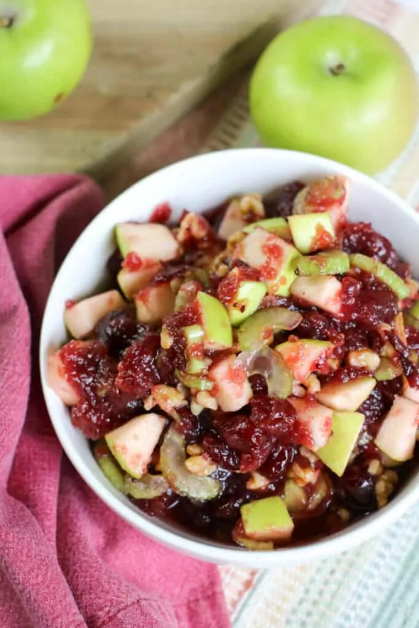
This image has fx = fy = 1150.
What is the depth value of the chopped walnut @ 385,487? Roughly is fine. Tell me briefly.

Depth: 46 centimetres.

